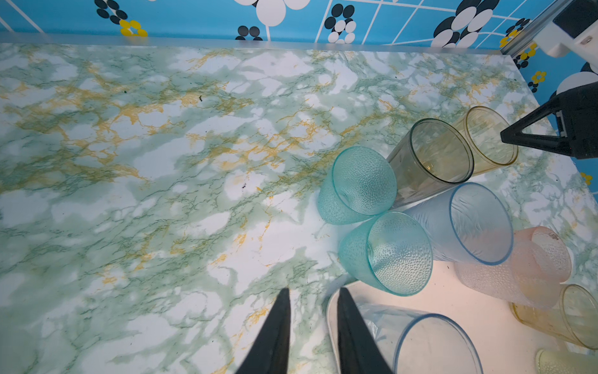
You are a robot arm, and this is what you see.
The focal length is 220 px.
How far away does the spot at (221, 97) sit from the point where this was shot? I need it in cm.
36.5 cm.
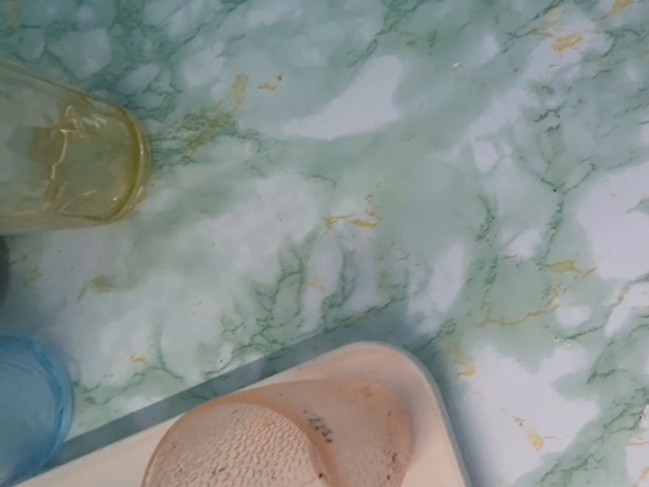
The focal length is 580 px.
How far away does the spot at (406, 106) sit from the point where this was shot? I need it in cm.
27.5 cm.
